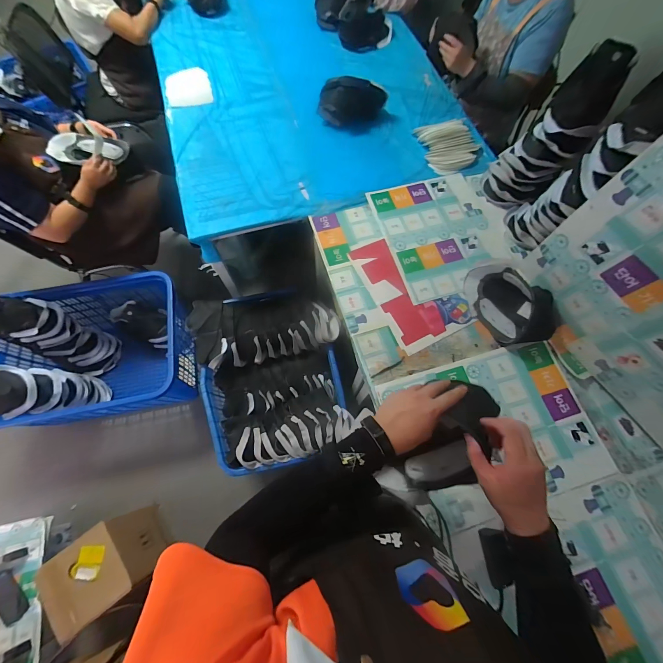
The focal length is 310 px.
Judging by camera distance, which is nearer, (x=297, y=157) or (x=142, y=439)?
(x=297, y=157)

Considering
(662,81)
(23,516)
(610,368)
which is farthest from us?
(23,516)

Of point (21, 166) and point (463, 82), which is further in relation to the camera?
point (463, 82)

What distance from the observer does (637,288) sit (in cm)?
72.8

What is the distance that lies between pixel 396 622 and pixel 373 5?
2325 mm

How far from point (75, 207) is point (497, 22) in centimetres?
181.0

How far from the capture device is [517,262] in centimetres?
107.8

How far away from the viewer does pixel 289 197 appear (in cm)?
112.3

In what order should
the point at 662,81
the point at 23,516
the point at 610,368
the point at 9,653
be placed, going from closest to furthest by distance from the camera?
the point at 662,81, the point at 610,368, the point at 9,653, the point at 23,516

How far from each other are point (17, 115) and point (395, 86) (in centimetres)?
148.3

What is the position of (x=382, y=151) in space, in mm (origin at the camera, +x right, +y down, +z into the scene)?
(201, -711, 1224)

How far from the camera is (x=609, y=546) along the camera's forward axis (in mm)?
770

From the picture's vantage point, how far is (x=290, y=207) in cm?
110.4

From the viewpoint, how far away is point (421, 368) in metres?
0.912

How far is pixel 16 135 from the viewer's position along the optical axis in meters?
1.114

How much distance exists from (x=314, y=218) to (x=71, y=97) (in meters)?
1.836

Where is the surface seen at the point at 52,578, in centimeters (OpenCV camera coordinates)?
(-93.9, 83.3, 104.0)

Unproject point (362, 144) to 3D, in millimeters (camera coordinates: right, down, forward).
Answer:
(126, -750, 1236)

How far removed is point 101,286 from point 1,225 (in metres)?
0.423

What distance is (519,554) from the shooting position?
428mm

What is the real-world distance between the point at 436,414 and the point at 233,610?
1.079 feet

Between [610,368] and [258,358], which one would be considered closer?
[610,368]

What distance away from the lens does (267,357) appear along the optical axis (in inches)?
53.02
